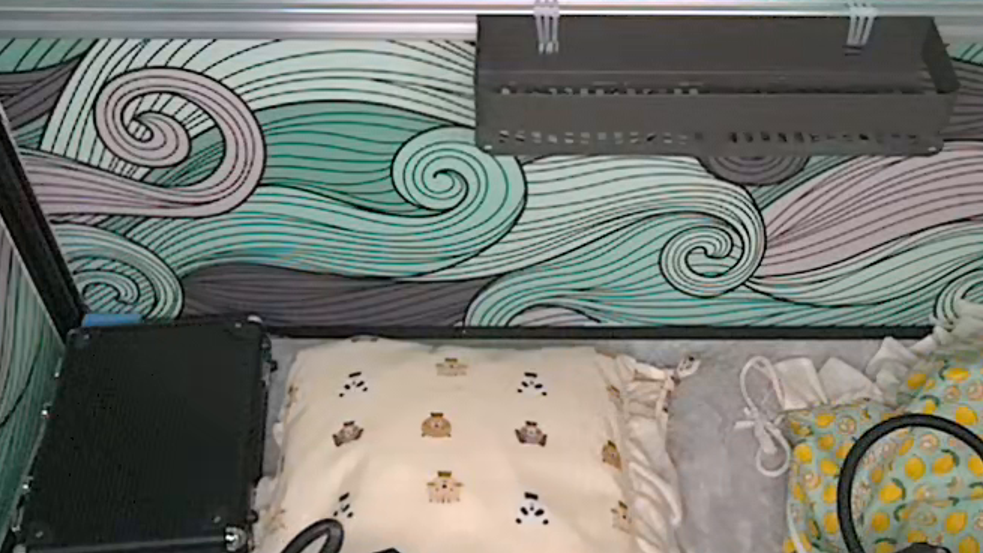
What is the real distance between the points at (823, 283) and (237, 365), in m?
0.65
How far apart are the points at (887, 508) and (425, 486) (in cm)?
45.0
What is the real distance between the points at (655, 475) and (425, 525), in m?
0.25
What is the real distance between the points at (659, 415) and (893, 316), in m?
0.34
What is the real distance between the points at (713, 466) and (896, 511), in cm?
18.6
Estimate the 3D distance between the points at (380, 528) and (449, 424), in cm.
11.5
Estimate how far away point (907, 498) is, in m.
1.06
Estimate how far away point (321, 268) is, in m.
1.23
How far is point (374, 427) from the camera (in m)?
0.99
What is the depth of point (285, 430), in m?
1.05
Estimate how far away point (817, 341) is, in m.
1.24
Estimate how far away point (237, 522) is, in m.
1.01
